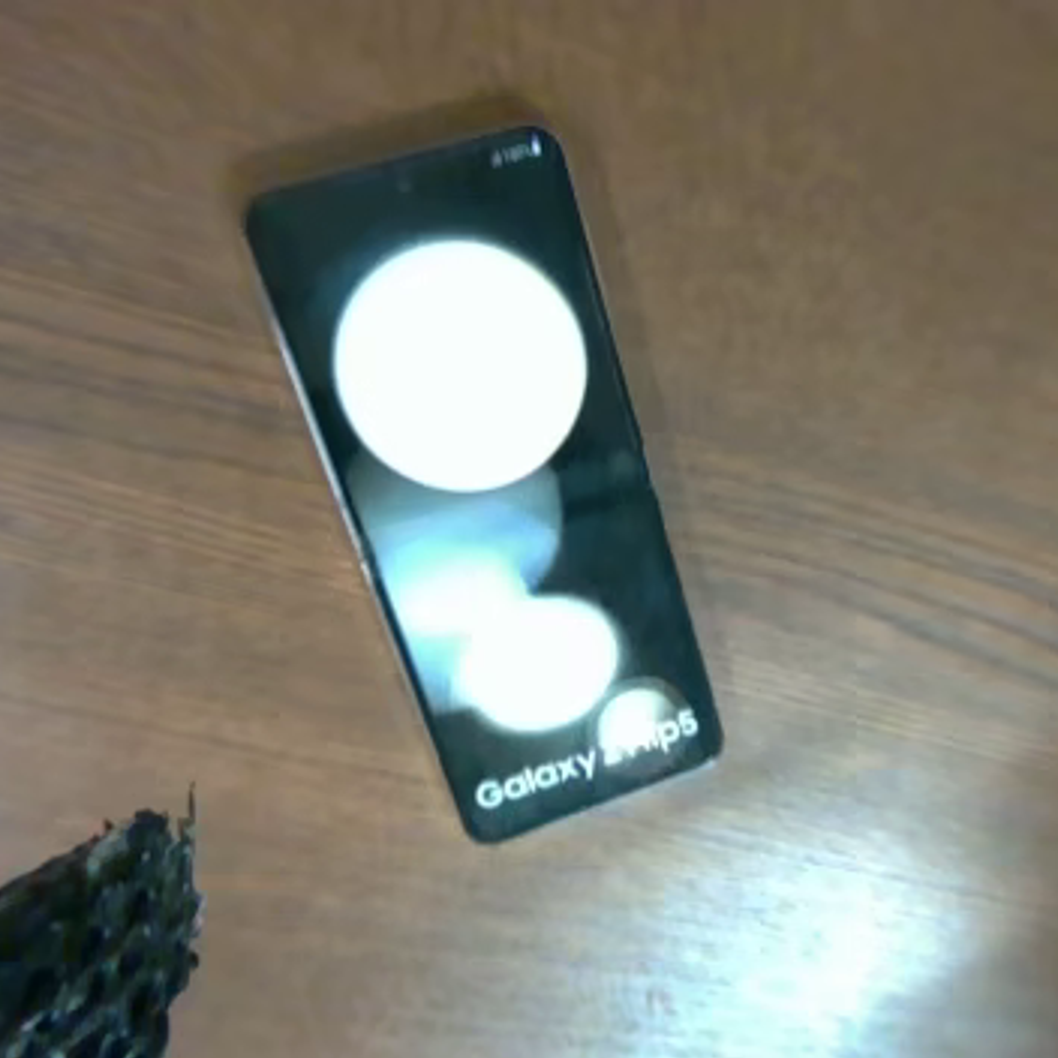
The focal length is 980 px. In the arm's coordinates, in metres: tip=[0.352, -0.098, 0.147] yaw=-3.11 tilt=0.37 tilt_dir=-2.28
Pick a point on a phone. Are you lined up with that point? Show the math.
Phone: at (419, 253)
Going straight down, the gripper lands at: (505, 567)
Offset right in the picture ≈ -0.019 m
Offset up in the picture ≈ 0.074 m
Picture right, in the arm's axes = (cos(yaw), sin(yaw)) = (cos(-3.11), sin(-3.11)) = (-1.000, -0.032)
Picture up, in the arm's axes = (-sin(yaw), cos(yaw)) = (0.032, -1.000)
Move = offset right × picture right + offset up × picture up = -0.019 × (-1.000, -0.032) + 0.074 × (0.032, -1.000) = (0.021, -0.073) m
Target = tip + move = (0.352, -0.098) + (0.021, -0.073) = (0.373, -0.171) m
Distance to move = √(0.021² + (-0.073)²) = 0.076 m
Lined up (within 0.02 m)? 0.076 ≥ 0.02, so no
